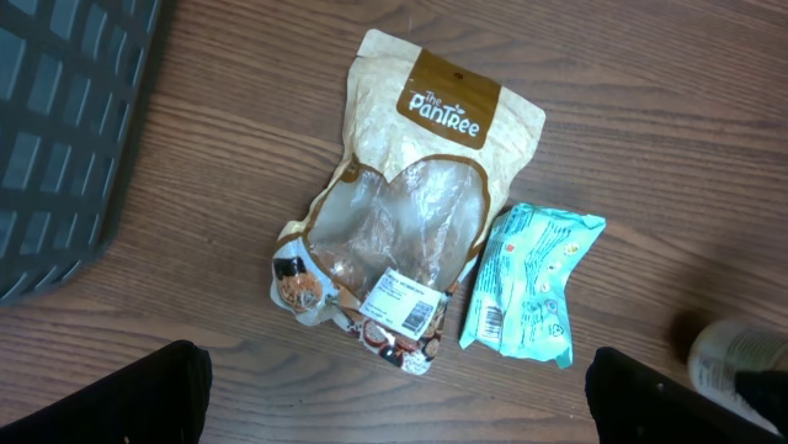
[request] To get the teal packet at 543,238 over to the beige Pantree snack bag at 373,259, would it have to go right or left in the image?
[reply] Left.
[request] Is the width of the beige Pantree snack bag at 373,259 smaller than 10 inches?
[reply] Yes.
